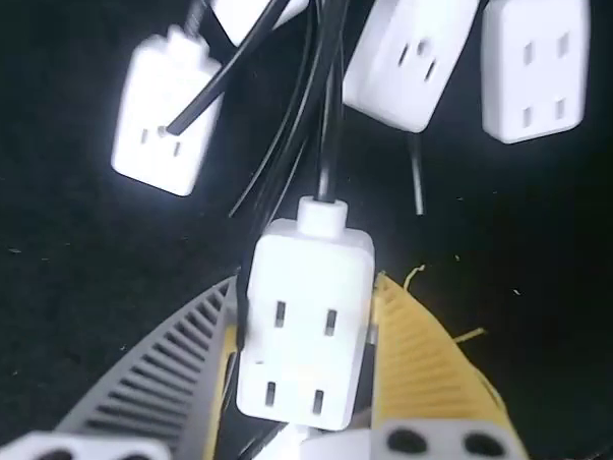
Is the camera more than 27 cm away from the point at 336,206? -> No.
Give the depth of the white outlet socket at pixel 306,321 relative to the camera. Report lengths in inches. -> 5.1
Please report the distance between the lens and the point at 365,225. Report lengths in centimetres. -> 20.6
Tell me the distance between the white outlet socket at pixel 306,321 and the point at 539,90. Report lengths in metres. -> 0.115
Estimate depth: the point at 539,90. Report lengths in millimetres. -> 162
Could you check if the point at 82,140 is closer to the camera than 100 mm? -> No.
